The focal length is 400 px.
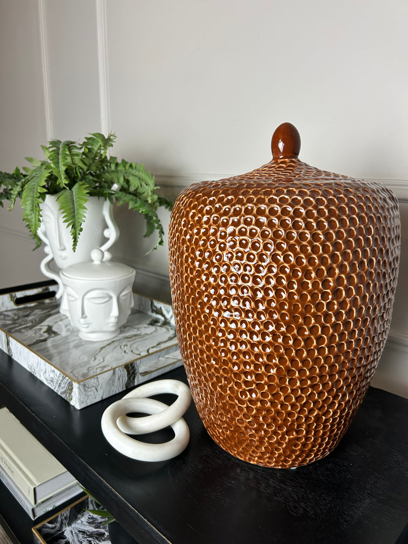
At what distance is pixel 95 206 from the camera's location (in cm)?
90

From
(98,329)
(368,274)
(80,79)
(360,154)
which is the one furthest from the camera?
(80,79)

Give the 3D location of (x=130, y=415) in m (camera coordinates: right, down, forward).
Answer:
(-0.12, 0.23, 0.62)

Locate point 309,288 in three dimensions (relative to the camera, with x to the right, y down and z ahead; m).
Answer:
(0.10, 0.02, 0.38)

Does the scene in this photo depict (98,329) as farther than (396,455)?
Yes

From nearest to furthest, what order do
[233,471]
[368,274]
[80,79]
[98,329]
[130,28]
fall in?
1. [368,274]
2. [233,471]
3. [98,329]
4. [130,28]
5. [80,79]

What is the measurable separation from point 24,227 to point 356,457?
69.0 inches

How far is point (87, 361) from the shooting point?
75 centimetres

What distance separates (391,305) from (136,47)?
97 cm

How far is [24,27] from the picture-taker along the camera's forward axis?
1.61m

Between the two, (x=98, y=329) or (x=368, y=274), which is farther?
(x=98, y=329)

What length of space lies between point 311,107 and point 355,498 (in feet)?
2.08

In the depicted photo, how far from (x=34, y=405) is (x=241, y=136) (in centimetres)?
66

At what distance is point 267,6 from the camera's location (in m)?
0.76

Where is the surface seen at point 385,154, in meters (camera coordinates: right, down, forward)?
(0.30, -0.20, 0.66)

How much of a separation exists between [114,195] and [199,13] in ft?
1.48

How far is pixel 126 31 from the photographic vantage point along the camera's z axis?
1.08 meters

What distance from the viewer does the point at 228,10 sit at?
83cm

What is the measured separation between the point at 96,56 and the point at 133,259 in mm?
635

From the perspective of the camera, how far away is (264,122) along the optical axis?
2.68 ft

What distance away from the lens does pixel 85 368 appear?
72 centimetres

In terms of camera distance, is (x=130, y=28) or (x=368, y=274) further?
(x=130, y=28)

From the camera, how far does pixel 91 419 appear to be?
2.03 feet
